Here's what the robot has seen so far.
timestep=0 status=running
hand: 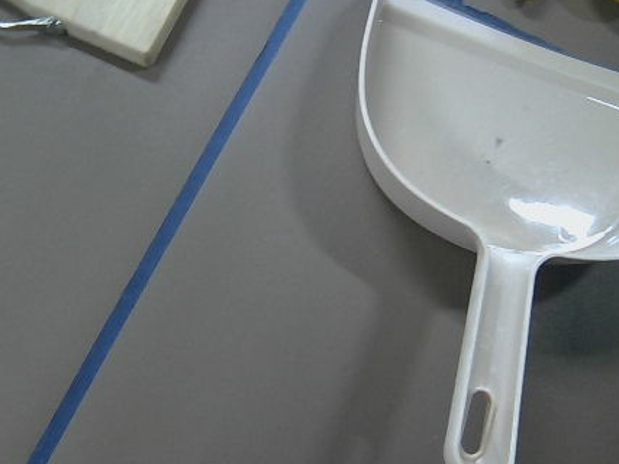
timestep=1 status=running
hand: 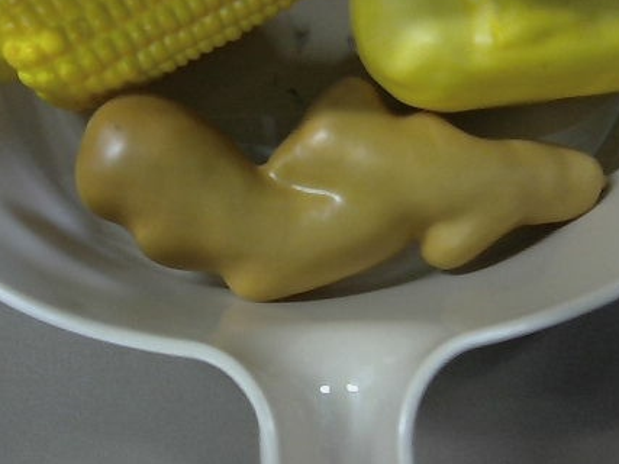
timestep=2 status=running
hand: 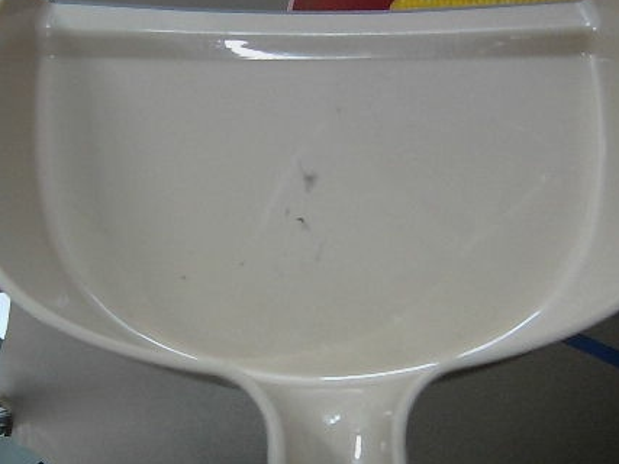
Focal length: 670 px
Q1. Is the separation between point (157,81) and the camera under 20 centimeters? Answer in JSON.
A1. {"value": false}

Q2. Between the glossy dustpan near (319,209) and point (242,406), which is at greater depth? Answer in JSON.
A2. {"value": "point (242,406)"}

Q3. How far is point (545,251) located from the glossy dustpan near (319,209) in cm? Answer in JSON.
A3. {"value_cm": 7.6}

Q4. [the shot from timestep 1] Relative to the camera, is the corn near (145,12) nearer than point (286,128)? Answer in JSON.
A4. {"value": true}

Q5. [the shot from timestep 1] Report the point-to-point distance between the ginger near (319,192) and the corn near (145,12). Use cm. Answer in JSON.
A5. {"value_cm": 5.9}

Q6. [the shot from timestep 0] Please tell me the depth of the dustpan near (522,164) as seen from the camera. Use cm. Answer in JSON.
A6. {"value_cm": 44.4}

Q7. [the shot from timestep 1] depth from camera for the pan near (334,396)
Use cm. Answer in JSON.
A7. {"value_cm": 15.4}

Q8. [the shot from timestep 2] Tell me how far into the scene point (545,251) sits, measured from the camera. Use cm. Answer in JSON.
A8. {"value_cm": 22.3}

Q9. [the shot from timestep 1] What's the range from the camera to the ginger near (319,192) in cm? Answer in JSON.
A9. {"value_cm": 16.9}

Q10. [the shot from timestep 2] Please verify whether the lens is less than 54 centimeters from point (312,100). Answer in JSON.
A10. {"value": true}

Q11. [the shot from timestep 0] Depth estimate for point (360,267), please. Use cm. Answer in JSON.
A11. {"value_cm": 41.4}

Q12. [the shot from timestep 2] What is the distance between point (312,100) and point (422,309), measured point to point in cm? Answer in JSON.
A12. {"value_cm": 8.5}

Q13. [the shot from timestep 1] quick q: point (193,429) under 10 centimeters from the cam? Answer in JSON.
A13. {"value": false}

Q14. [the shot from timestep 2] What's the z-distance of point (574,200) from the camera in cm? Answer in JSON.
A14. {"value_cm": 23.1}

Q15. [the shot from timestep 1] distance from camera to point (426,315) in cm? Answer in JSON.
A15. {"value_cm": 16.7}

